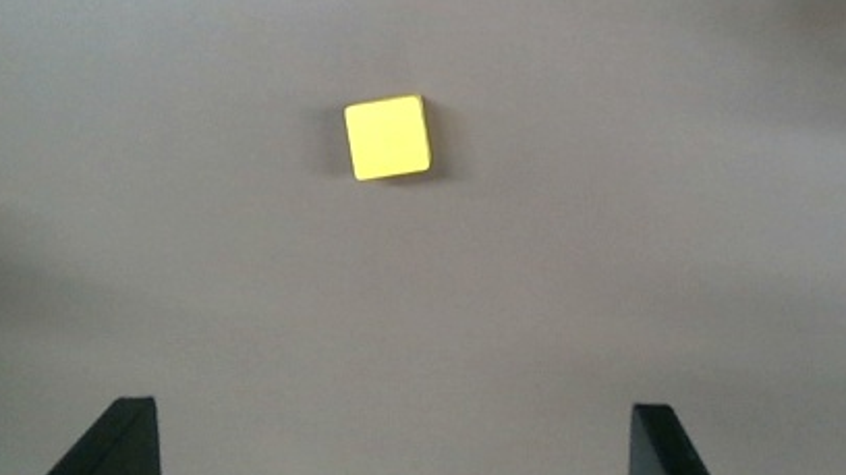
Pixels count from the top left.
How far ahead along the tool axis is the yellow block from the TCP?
36.9 cm

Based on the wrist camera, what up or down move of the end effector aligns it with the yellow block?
up by 1.9 cm

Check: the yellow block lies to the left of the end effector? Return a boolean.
true

